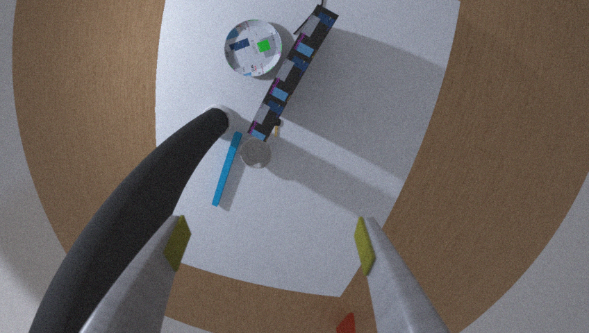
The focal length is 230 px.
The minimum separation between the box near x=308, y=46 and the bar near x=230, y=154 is 10 centimeters.
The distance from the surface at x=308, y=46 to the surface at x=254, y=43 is 24 centimeters.
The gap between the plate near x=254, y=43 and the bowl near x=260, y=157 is 16 centimeters.
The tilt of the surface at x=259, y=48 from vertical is 90 degrees.
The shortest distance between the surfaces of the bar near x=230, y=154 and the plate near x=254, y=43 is 16 centimeters.
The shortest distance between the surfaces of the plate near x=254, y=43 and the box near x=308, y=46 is 3 centimeters.
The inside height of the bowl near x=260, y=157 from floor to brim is 3 centimeters.
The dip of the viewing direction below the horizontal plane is 63 degrees.
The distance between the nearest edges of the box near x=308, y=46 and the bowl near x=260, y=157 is 7 centimeters.
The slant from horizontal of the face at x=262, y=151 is 0 degrees.
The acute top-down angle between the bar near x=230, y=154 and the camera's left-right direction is 66 degrees.
